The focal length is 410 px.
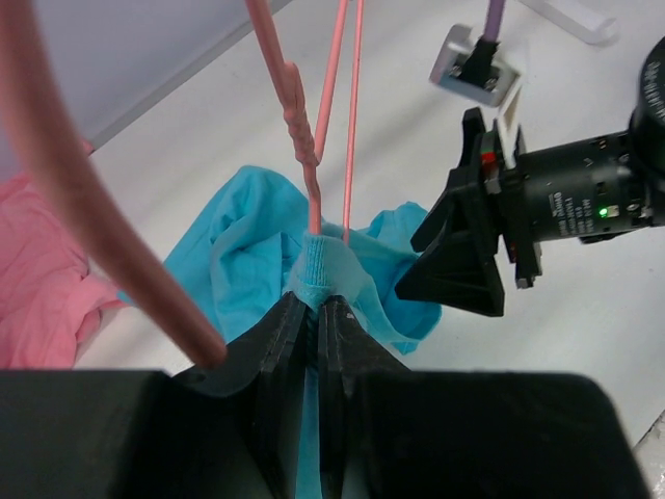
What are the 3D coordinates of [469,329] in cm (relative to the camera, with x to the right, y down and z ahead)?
(15.5, 8.1, 44.8)

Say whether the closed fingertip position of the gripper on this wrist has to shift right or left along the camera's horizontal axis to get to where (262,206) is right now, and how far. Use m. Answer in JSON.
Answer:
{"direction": "left", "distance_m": 0.073}

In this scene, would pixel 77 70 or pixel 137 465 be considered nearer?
pixel 137 465

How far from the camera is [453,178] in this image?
0.223 meters

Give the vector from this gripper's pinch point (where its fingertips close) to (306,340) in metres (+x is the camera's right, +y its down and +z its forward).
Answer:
(-0.001, 0.007, -0.034)

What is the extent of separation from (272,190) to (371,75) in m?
0.219

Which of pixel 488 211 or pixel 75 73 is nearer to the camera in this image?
pixel 488 211

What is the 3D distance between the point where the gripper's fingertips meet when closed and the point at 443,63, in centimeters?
14.3

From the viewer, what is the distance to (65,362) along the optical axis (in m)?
0.460

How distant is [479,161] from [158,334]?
1.321 ft

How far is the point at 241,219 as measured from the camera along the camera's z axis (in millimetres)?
476

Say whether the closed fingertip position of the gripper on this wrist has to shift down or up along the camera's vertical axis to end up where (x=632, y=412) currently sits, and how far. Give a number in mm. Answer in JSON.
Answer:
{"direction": "down", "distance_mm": 143}

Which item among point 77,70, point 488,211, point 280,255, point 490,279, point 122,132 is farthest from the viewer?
point 122,132

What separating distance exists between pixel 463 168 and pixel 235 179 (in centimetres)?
33.5

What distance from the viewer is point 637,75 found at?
528 mm

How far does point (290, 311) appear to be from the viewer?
0.390 ft

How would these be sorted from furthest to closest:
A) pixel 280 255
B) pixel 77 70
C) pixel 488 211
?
1. pixel 77 70
2. pixel 280 255
3. pixel 488 211

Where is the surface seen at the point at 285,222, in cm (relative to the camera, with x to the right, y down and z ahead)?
(-5.3, -4.0, 49.8)

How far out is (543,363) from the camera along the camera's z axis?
1.415 feet

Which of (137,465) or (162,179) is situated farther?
(162,179)

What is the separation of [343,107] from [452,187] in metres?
0.368

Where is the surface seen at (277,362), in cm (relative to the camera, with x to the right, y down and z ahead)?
(-1.0, 2.2, 8.3)

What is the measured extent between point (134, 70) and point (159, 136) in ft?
0.331

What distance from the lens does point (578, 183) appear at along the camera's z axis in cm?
21.8

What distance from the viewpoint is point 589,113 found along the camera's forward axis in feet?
1.693

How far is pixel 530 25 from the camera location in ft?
1.852

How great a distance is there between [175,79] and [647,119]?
0.595 metres
